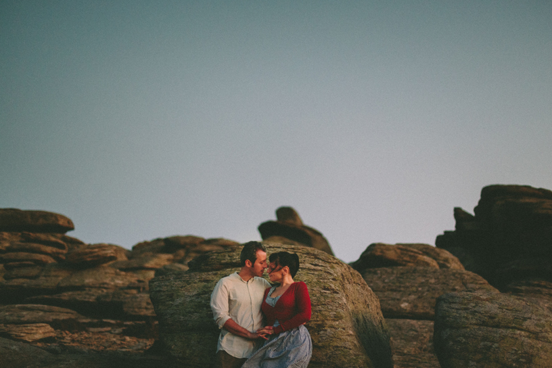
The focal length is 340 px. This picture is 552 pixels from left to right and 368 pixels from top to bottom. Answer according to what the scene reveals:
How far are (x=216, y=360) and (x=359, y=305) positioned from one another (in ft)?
20.2

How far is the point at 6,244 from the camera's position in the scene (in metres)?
38.2

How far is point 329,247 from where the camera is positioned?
59.9m

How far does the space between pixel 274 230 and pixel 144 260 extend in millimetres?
22777

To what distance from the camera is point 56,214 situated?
42094mm

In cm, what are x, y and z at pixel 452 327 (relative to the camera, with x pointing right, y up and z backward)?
(586, -476, -1131)

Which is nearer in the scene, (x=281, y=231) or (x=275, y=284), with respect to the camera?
(x=275, y=284)

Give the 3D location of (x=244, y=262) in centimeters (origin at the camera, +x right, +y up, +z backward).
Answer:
(-76, -190, -826)

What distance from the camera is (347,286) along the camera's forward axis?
37.8 feet

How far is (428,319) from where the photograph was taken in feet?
65.8

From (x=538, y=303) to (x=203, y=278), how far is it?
19795 mm

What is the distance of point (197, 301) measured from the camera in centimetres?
1139

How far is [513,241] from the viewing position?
30.9 meters

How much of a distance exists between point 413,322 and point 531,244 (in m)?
17.3

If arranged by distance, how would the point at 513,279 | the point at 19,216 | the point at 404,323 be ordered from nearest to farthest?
the point at 404,323
the point at 513,279
the point at 19,216

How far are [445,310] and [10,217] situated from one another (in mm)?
47304

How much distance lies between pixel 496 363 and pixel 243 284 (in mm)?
8187

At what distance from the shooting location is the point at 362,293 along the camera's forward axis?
12906mm

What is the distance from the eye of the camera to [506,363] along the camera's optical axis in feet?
33.4

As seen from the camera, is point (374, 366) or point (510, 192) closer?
point (374, 366)

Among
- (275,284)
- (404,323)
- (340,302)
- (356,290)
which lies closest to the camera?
(275,284)

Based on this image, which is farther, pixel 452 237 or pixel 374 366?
pixel 452 237

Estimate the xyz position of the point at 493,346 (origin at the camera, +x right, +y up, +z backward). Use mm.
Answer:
(6722, -5007, -10516)
